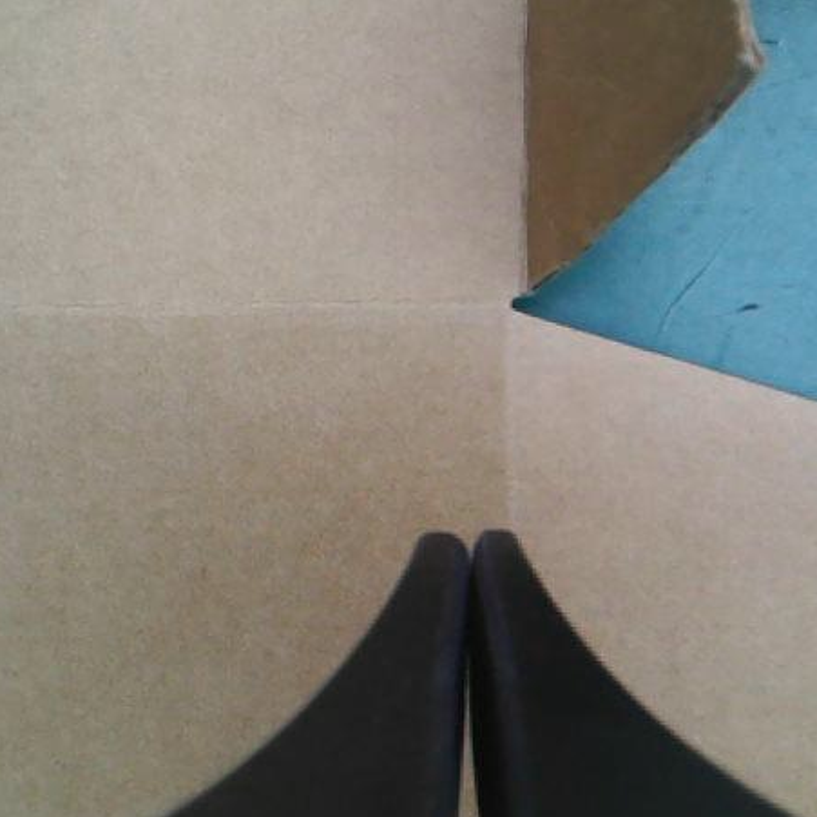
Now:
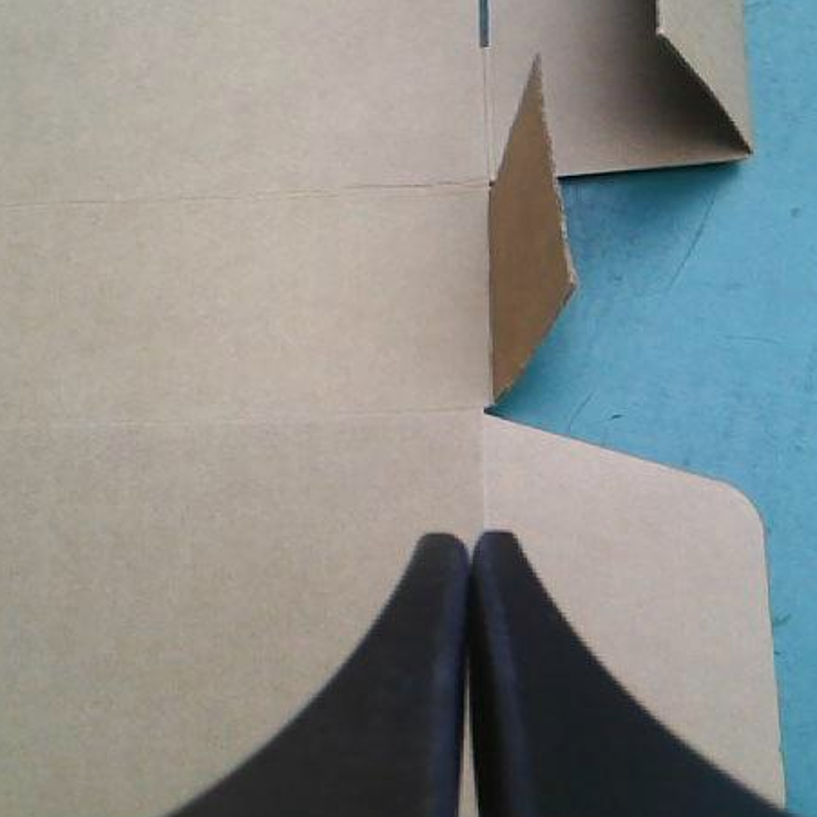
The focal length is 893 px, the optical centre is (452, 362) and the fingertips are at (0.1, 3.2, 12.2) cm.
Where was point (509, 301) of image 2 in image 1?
[569, 98]
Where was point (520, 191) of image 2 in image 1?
out of view
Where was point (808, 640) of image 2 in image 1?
out of view
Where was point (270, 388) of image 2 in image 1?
[131, 250]
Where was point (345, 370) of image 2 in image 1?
[260, 220]
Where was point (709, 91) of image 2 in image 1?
out of view
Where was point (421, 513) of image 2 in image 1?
[399, 481]
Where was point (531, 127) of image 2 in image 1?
out of view
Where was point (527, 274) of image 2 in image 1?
[615, 40]
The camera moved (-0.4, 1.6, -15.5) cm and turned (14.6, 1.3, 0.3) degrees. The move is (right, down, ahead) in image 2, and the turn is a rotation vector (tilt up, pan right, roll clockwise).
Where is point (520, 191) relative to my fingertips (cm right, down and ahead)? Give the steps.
Same point in image 1: out of view, so can't triangulate
Depth by eye ≈ 31.0 cm
Right of the camera = (x − centre x) × depth ÷ focal length = (520 − 452) × 31.0 ÷ 893 = 2.4 cm
Down from the camera = (y − centre y) × depth ÷ focal length = (191 − 362) × 31.0 ÷ 893 = -5.9 cm
From the fingertips = (right, down, depth) − fingertips = (2.4, -5.9, 31.0) − (0.1, 3.2, 12.2) = (2.3, -9.1, 18.8) cm
Between the fingers? no
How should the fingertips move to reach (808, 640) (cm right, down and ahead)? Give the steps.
Same point in image 1: out of view, so can't triangulate
Depth by eye ≈ 31.7 cm
Right of the camera ≈ 12.5 cm
Down from the camera ≈ 9.8 cm
From the fingertips = (right, down, depth) − fingertips = (12.5, 9.8, 31.7) − (0.1, 3.2, 12.2) = (12.4, 6.6, 19.5) cm
Between the fingers? no
